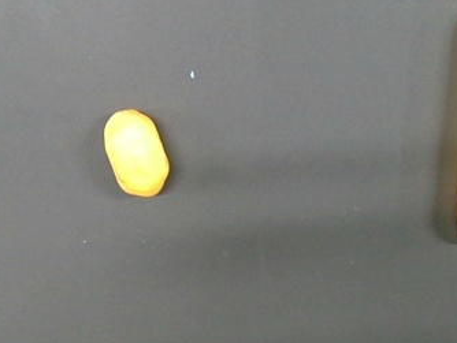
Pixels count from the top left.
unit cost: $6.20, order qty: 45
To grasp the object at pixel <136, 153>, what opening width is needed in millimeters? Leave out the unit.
58
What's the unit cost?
$6.20
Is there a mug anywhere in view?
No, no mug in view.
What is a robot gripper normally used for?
It's used to grasp, hold and move objects.
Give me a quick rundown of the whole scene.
A smooth, rounded yellow-orange object sits on a plain dark grey surface with a few tiny pale specks. Part of something brown with a rounded corner shows at the right edge. The rest of the surface is empty.
